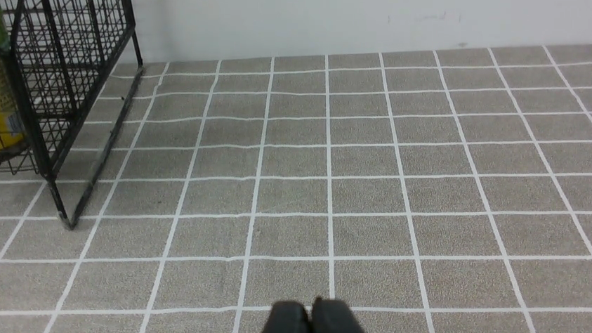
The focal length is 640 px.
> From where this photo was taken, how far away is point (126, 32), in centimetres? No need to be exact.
53 cm
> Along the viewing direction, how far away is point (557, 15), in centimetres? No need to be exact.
57 cm
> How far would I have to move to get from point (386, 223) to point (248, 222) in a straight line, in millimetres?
85 mm
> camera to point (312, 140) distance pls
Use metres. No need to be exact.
0.47 m
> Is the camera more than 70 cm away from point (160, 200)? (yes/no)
no
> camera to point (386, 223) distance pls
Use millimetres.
391 mm
